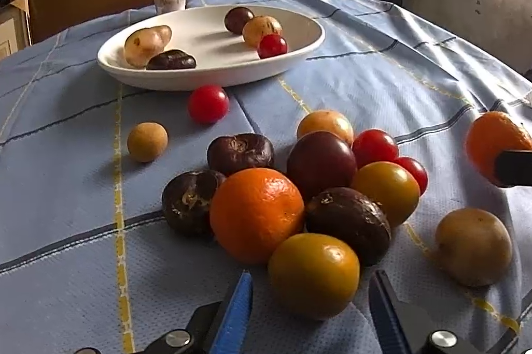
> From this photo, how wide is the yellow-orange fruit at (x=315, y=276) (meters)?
0.037 m
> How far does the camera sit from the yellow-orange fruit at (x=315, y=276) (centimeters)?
11.5 cm
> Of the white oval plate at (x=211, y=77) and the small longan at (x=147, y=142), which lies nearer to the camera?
The small longan
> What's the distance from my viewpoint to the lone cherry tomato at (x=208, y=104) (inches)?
8.7 in
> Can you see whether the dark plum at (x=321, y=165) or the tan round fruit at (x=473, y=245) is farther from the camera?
The dark plum
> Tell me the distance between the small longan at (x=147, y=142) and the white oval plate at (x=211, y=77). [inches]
3.1 in
